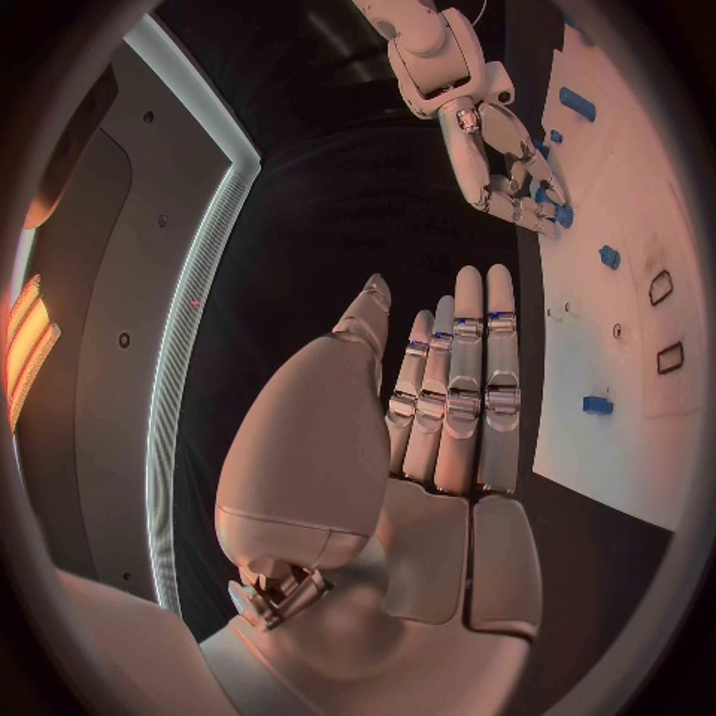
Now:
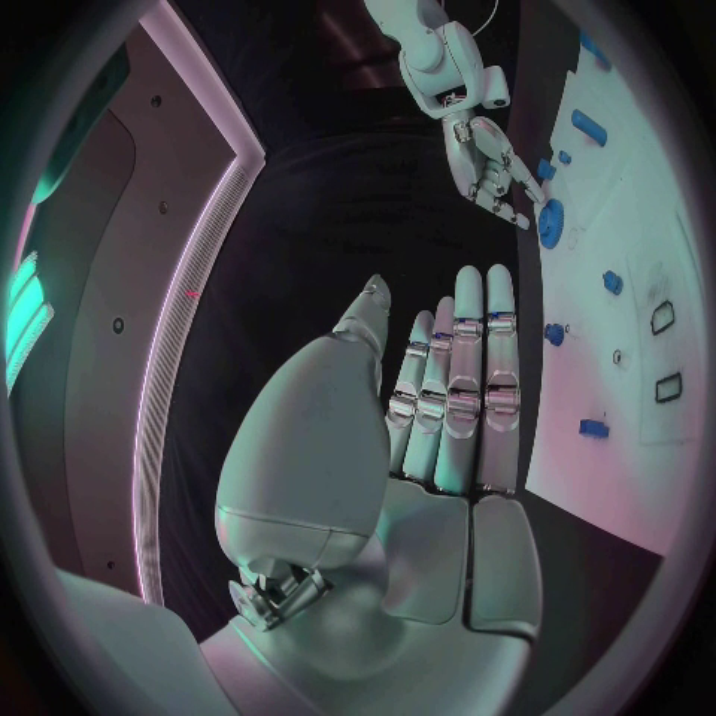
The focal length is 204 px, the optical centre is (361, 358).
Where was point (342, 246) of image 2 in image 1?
[341, 244]
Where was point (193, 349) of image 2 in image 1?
[199, 357]
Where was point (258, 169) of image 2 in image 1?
[255, 174]
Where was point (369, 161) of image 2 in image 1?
[364, 157]
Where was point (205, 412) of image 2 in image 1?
[213, 418]
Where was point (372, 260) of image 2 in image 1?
[371, 255]
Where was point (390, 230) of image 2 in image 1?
[388, 224]
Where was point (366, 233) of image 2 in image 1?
[364, 229]
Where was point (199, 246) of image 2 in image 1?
[200, 255]
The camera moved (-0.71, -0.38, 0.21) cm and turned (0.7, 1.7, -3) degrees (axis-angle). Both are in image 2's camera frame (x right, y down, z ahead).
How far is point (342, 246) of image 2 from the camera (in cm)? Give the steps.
Match in image 1: (341, 244)
Lens distortion: too large to triangulate
Estimated depth ~ 72.9 cm
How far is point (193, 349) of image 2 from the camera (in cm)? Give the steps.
Match in image 1: (199, 357)
Lens distortion: too large to triangulate
Estimated depth ~ 101.4 cm
